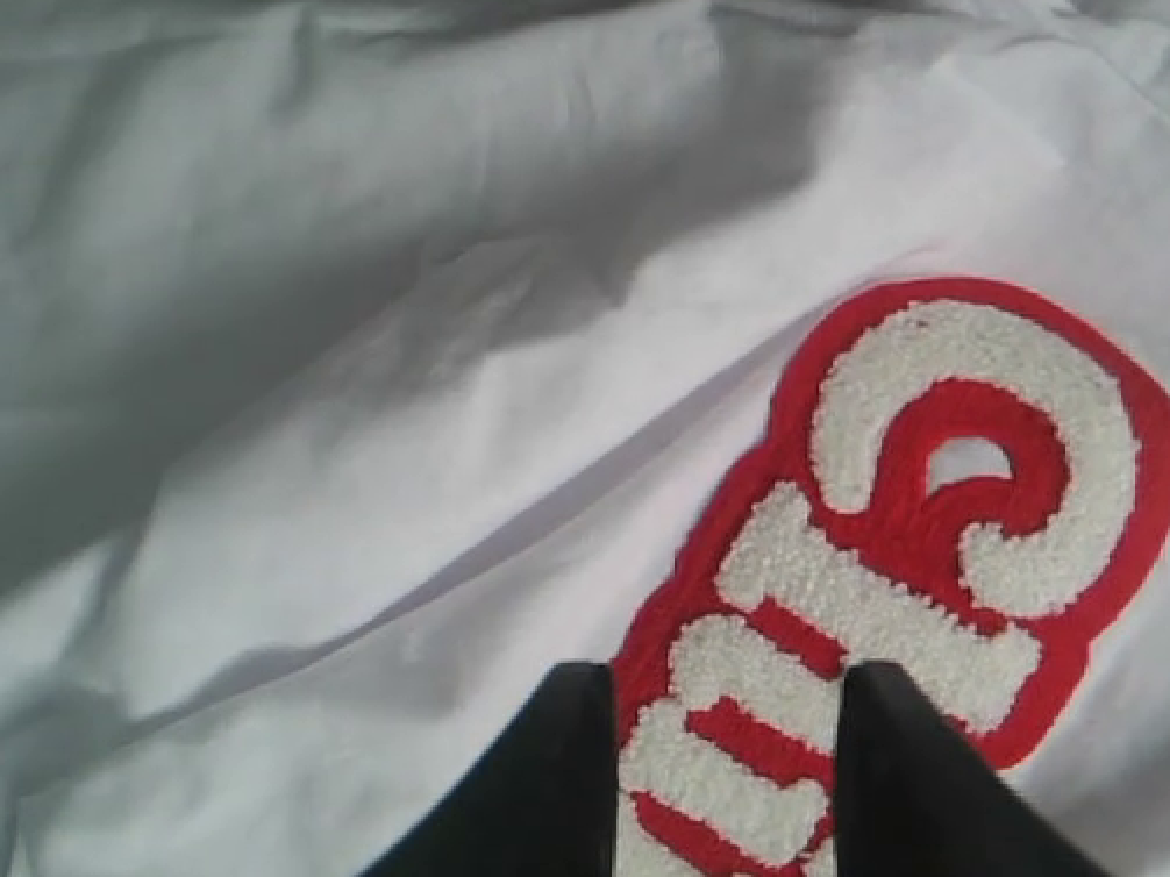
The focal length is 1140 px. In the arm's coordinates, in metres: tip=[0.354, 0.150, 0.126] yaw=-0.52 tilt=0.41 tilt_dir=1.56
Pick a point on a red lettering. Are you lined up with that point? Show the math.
Red lettering: pixel (912, 543)
Spot straight below the gripper: (833, 574)
Offset right in the picture ≈ 0.018 m
Offset up in the picture ≈ 0.007 m
Picture right, in the arm's axes = (cos(yaw), sin(yaw)) = (cos(-0.52), sin(-0.52)) = (0.868, -0.497)
Picture up, in the arm's axes = (-sin(yaw), cos(yaw)) = (0.497, 0.868)
Move = offset right × picture right + offset up × picture up = 0.018 × (0.868, -0.497) + 0.007 × (0.497, 0.868) = (0.019, -0.003) m
Target = tip + move = (0.354, 0.150) + (0.019, -0.003) = (0.373, 0.147) m
Length of the move = √(0.019² + (-0.003)²) = 0.019 m
Lined up (within 0.02 m)? 0.019 < 0.02, so yes
